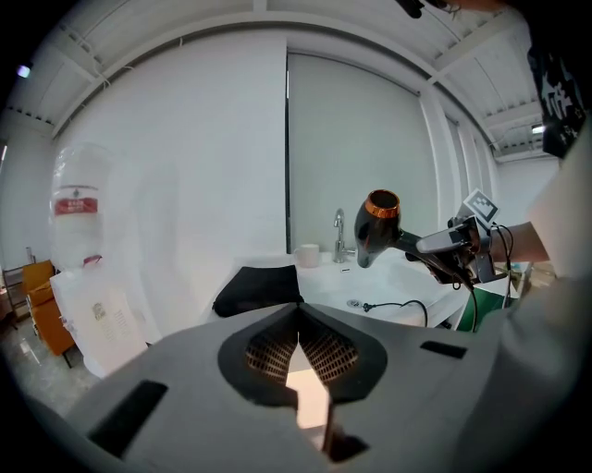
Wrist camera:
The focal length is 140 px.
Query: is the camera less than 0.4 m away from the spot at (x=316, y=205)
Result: No
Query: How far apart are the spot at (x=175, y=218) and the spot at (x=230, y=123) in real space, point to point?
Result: 0.573 m
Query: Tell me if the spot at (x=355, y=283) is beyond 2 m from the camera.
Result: No
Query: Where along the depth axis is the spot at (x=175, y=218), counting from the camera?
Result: 0.580 m
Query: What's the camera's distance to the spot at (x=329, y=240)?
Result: 0.840 m
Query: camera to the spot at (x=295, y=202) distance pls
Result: 0.798 m
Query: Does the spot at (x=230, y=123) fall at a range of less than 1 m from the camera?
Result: Yes
